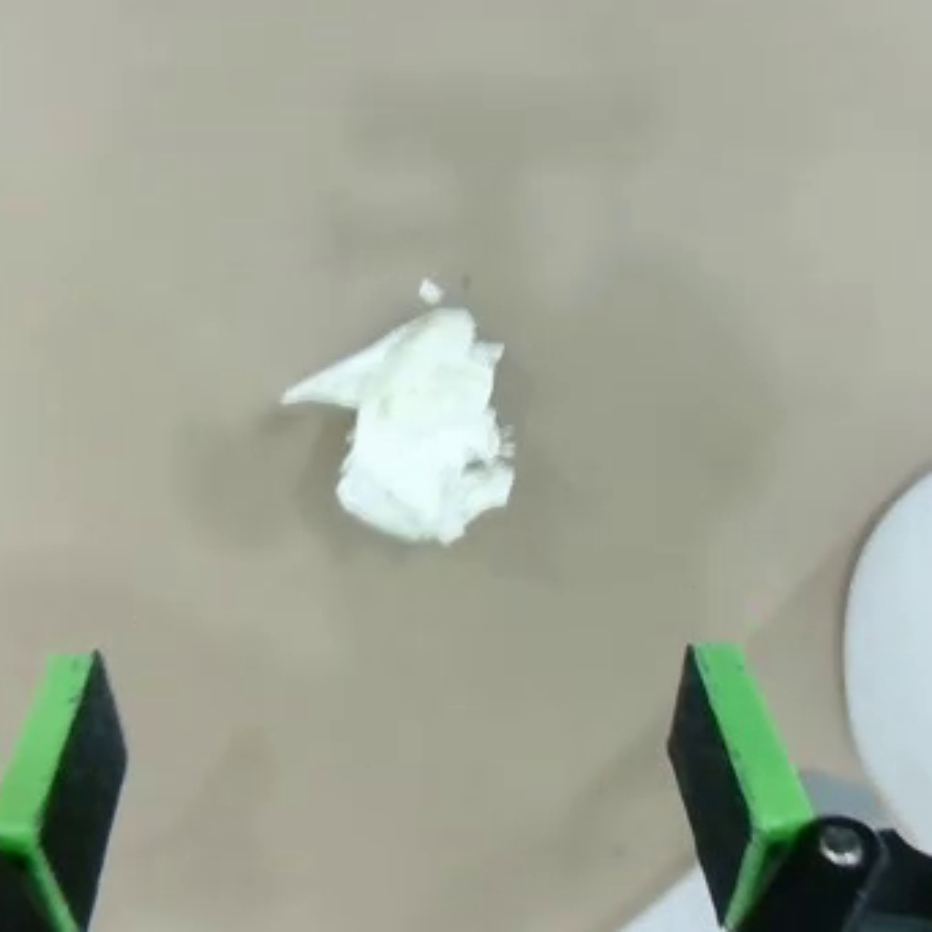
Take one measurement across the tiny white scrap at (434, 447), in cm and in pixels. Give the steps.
Real size ≈ 5.4 cm
Endpoints: (375, 344), (474, 516)
Size in pixels = √((474 - 375)² + (516 - 344)²) = 198 px
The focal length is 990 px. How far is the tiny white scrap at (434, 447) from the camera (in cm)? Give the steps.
Distance = focal length · real size / size in pixels = 990 · 5.4 / 198 = 27.0 cm
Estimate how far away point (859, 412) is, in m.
0.289
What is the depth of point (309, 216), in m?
0.273
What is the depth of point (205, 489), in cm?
28.7
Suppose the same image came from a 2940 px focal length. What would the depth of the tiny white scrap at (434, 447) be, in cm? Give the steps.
Distance = focal length · real size / size in pixels = 2940 · 5.4 / 198 = 80.2 cm
